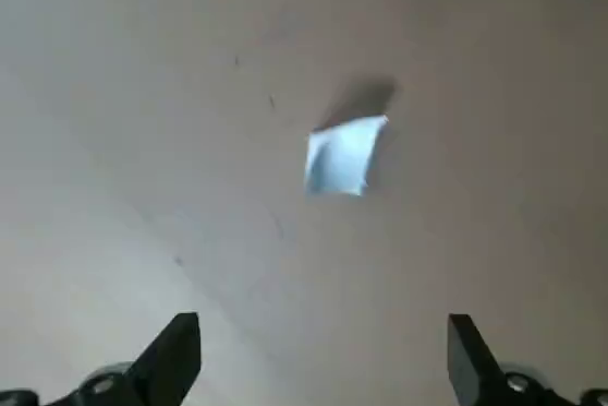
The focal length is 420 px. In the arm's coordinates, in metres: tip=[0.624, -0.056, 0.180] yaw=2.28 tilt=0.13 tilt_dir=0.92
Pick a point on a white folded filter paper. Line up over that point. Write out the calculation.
White folded filter paper: at (347, 155)
Going straight down, the gripper lands at: (333, 188)
Offset right in the image ~ 0.010 m
Offset up in the image ~ 0.027 m
Image right, in the arm's axes = (cos(yaw), sin(yaw)) = (cos(2.28), sin(2.28)) = (-0.651, 0.759)
Image up, in the arm's axes = (-sin(yaw), cos(yaw)) = (-0.759, -0.651)
Move = offset right * image right + offset up * image up = 0.010 * (-0.651, 0.759) + 0.027 * (-0.759, -0.651) = (-0.027, -0.010) m
New position = tip + move = (0.624, -0.056) + (-0.027, -0.010) = (0.597, -0.066) m
Length of the move = sqrt((-0.027)**2 + (-0.010)**2) = 0.029 m
Lined up to begin with (within 0.02 m)? 0.029 >= 0.02, so no
